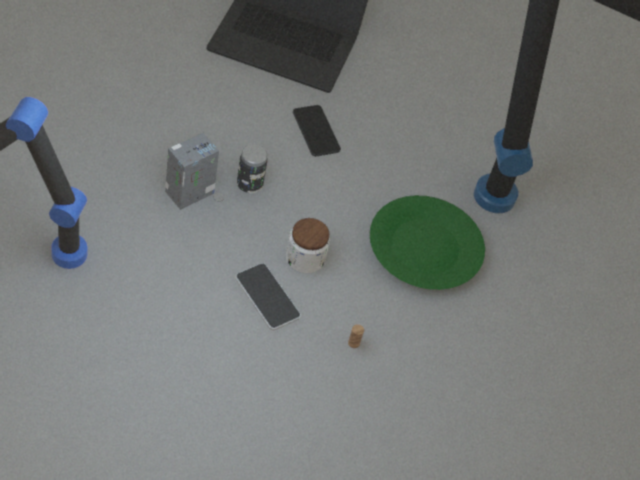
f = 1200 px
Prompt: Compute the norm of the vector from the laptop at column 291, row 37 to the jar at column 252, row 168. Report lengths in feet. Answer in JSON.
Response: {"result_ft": 1.7}

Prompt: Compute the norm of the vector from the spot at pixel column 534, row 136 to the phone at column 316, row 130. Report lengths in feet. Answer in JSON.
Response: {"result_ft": 1.8}

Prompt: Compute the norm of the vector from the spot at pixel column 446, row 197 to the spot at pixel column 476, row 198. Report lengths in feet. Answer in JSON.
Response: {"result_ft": 0.2}

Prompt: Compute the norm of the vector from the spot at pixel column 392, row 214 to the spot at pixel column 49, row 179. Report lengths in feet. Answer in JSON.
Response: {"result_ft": 2.6}

